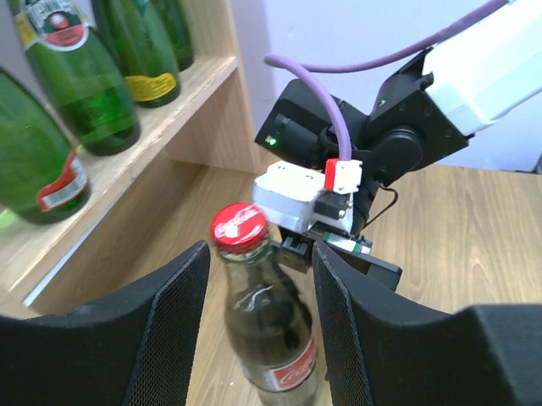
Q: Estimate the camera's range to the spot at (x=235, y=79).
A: 47.5 centimeters
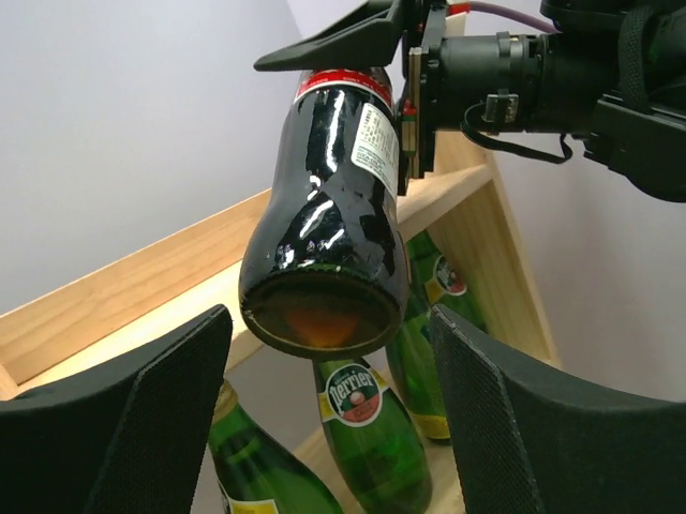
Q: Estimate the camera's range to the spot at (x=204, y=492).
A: 42.1 centimeters
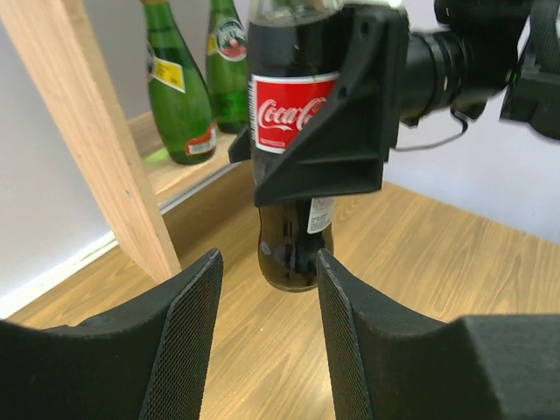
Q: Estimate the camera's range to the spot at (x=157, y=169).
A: 41.8 centimeters
